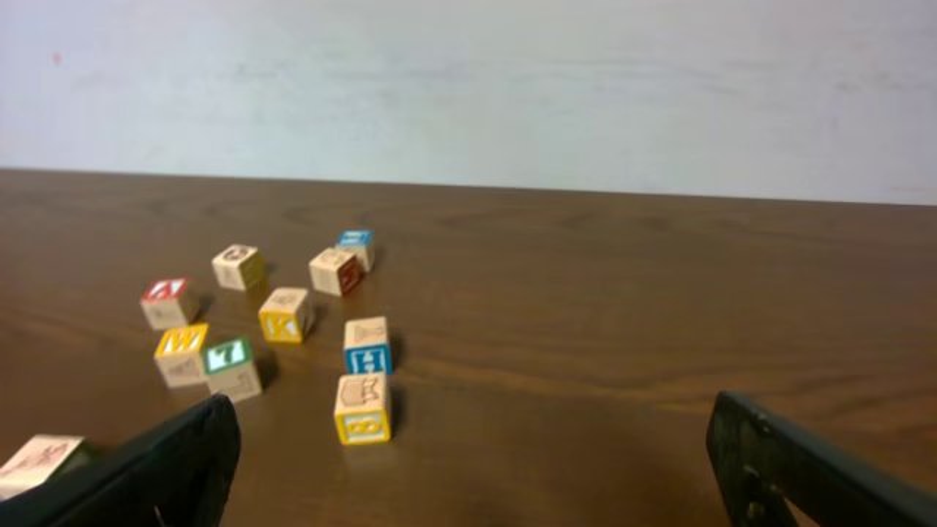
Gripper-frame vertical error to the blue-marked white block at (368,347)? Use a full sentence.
In the tool frame, the vertical correction needed to align with the blue-marked white block at (368,347) is 4.6 in down.

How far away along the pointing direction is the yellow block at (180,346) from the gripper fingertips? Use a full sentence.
The yellow block at (180,346) lies ahead of the gripper tips, along the gripper axis, by 7.8 in.

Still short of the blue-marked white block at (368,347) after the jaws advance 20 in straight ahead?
No.

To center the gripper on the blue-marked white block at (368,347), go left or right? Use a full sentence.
To grasp the blue-marked white block at (368,347), the jaws have to slide left.

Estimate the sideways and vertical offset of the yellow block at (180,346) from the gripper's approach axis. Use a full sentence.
The sideways and vertical offset from the gripper's axis to the yellow block at (180,346) is 7.7 in to the left and 4.6 in down.

